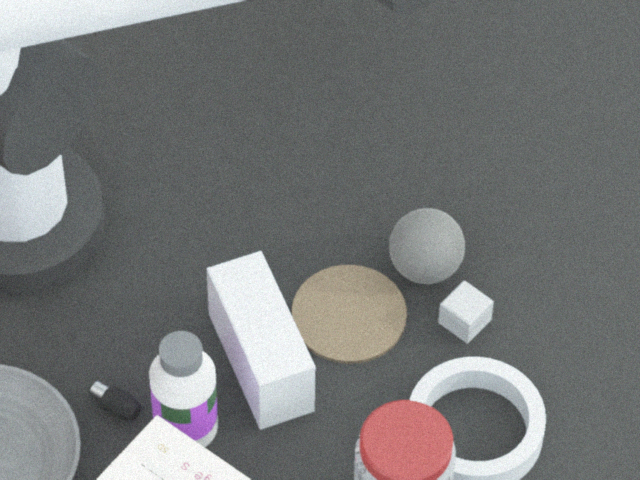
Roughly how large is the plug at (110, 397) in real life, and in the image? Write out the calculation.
Actual size ≈ 4.1 cm
Endpoints: (90, 386), (138, 413)
Size in the image = √((138 - 90)² + (413 - 386)²) = 55 px
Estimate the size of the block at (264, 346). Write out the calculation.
Actual size ≈ 12.2 cm
Endpoints: (227, 262), (295, 416)
Size in the image = √((295 - 227)² + (416 - 262)²) = 168 px
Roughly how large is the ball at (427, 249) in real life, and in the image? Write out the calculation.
Actual size ≈ 5.6 cm
Endpoints: (427, 208), (427, 283)
Size in the image = 283 - 208 = 75 px
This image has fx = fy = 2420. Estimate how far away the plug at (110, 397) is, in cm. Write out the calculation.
Depth = focal length · actual size / size in the image = 2420 · 4.1 / 55 = 180.4 cm
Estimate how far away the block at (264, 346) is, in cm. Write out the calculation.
Depth = focal length · actual size / size in the image = 2420 · 12.2 / 168 = 175.7 cm
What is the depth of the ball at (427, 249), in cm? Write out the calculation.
Depth = focal length · actual size / size in the image = 2420 · 5.6 / 75 = 180.7 cm
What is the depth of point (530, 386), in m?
1.747
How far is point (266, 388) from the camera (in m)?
1.707
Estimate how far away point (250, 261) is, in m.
1.759
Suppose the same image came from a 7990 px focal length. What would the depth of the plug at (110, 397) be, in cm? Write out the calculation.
Depth = focal length · actual size / size in the image = 7990 · 4.1 / 55 = 595.6 cm
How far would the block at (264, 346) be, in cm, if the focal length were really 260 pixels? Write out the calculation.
Depth = focal length · actual size / size in the image = 260 · 12.2 / 168 = 18.9 cm
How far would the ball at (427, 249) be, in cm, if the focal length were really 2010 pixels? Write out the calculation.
Depth = focal length · actual size / size in the image = 2010 · 5.6 / 75 = 150.1 cm
